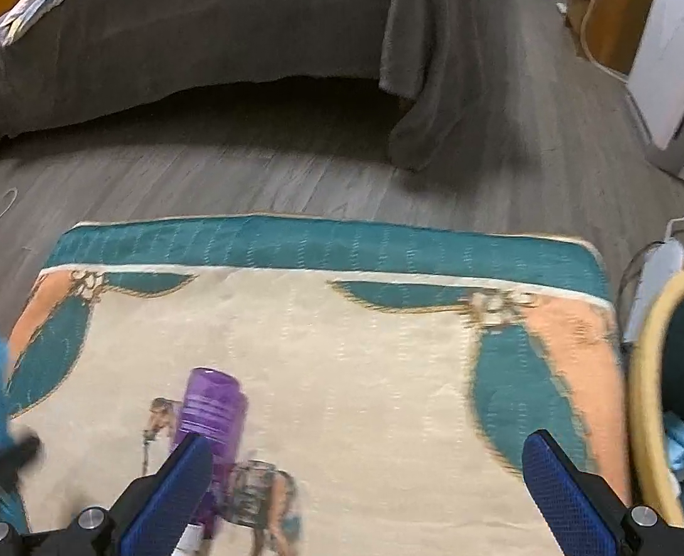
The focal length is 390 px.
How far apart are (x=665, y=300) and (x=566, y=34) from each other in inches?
65.07

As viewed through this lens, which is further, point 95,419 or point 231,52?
point 231,52

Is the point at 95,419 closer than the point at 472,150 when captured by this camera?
Yes

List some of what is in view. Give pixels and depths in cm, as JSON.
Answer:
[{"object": "purple bottle", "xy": [212, 416], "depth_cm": 20.2}, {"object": "rug", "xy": [372, 360], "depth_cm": 23.0}]

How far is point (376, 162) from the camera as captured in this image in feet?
2.270

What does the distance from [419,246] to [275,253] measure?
0.331 ft

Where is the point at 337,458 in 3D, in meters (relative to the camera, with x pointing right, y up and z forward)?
(-0.003, -0.101, 0.200)

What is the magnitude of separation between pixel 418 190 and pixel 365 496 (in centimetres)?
54.3

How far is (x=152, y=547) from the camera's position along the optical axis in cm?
6.3

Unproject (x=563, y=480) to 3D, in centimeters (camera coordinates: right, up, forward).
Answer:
(5.4, -4.8, 7.3)

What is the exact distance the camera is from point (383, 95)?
83.7 cm

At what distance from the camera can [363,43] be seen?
545mm

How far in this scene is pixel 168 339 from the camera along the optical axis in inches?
10.04

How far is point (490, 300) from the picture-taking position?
0.236 metres

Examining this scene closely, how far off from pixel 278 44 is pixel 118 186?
0.465m

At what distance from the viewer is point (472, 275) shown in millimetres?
245

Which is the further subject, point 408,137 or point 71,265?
point 408,137

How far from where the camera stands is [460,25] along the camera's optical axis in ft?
1.757
